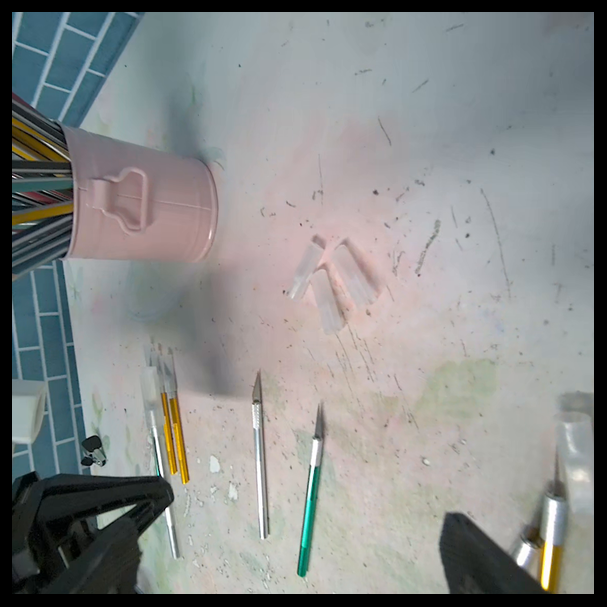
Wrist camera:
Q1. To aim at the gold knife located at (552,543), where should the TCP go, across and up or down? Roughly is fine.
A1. 12 centimeters to the right, 6 centimeters down

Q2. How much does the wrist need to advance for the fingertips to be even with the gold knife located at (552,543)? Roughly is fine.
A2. 4 centimeters

